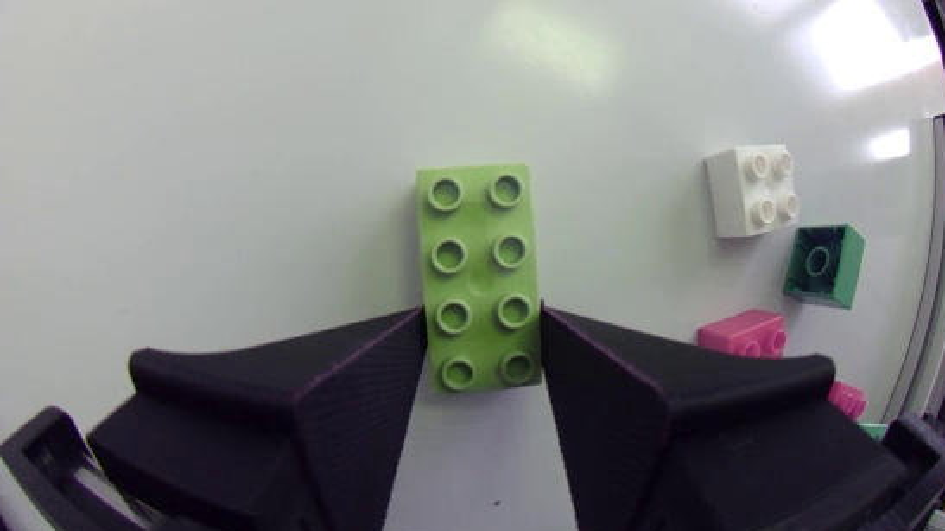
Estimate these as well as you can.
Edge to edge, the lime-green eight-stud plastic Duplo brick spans 3.0 centimeters.
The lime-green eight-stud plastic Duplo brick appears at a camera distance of 10.4 centimeters.
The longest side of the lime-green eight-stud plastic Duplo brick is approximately 6.1 centimeters.
